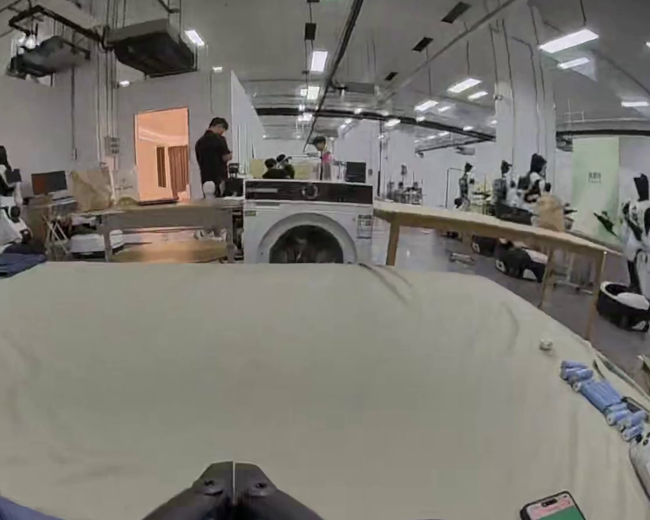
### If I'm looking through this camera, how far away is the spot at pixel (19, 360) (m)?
0.353

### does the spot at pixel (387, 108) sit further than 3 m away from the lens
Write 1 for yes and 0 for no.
1

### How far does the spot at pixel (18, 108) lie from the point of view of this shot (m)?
3.467

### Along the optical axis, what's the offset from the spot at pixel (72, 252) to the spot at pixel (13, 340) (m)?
-2.962

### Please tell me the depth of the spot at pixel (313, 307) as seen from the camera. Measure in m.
0.711

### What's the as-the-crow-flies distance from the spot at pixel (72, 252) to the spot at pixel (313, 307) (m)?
4.098

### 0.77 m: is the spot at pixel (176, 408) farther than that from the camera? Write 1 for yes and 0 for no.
0

